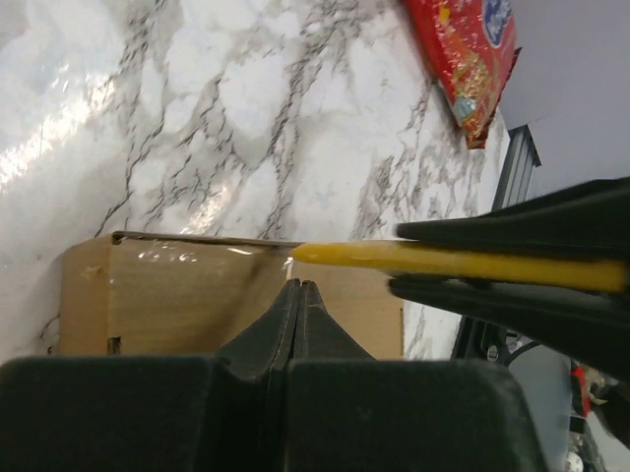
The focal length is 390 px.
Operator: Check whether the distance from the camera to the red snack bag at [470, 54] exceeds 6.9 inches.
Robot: yes
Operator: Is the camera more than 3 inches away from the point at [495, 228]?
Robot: yes
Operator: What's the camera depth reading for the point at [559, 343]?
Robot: 3.8 inches
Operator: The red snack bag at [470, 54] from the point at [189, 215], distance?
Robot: 13.9 inches
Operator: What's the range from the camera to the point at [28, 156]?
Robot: 6.0 inches
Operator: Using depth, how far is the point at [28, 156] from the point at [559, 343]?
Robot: 7.7 inches
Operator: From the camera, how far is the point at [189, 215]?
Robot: 8.0 inches
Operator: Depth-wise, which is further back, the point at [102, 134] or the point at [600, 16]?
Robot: the point at [600, 16]
